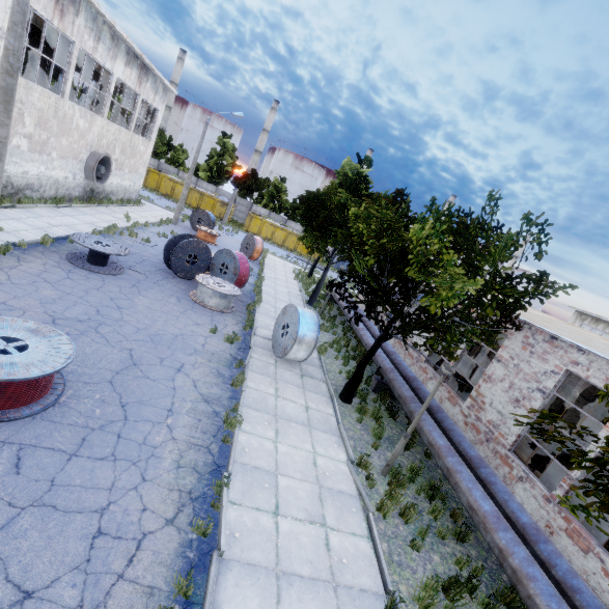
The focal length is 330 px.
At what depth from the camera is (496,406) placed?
11.6 m

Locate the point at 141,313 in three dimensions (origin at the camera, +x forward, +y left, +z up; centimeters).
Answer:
(1115, 547, -32)

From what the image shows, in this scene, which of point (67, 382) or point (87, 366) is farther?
point (87, 366)

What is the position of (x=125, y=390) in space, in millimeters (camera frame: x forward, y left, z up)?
(7434, 4044, -1947)

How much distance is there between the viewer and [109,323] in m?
9.76

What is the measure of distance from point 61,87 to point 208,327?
1505 centimetres

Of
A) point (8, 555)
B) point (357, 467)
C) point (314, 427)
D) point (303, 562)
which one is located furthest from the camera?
point (314, 427)

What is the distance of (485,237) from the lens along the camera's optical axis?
29.6ft

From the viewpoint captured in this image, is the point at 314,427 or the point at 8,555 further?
the point at 314,427

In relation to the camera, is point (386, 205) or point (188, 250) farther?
point (188, 250)

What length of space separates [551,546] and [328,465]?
469 cm

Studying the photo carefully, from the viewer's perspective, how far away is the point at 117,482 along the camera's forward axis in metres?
5.38

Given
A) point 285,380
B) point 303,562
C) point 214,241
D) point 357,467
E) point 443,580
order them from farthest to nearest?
point 214,241
point 285,380
point 357,467
point 443,580
point 303,562

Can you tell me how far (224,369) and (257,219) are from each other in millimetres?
38145

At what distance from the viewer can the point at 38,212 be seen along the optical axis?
53.9 feet

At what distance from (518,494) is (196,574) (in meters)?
9.50

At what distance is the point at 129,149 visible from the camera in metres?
25.6

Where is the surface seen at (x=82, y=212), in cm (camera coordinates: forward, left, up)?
(1982, 1317, 546)

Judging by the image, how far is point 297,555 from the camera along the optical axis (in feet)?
18.1

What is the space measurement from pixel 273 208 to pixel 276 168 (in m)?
32.1

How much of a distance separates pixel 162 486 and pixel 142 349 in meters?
4.56

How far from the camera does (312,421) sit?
947 centimetres

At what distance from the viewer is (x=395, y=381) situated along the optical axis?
1199cm
